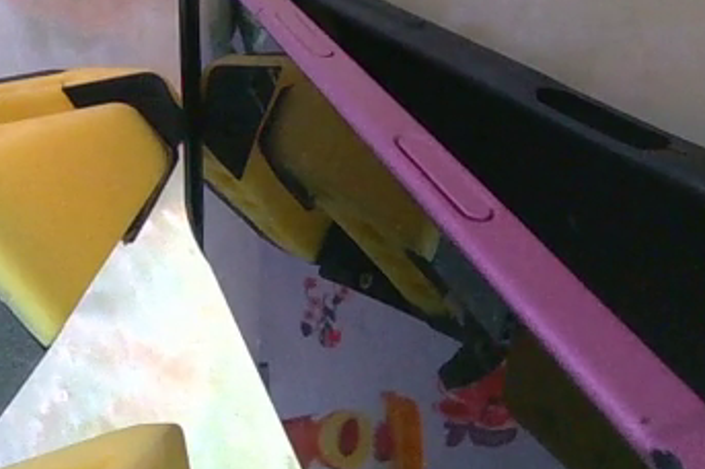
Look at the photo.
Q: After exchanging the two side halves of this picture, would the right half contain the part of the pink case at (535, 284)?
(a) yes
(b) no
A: (b)
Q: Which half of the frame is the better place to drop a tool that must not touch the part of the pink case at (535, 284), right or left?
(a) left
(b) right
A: (a)
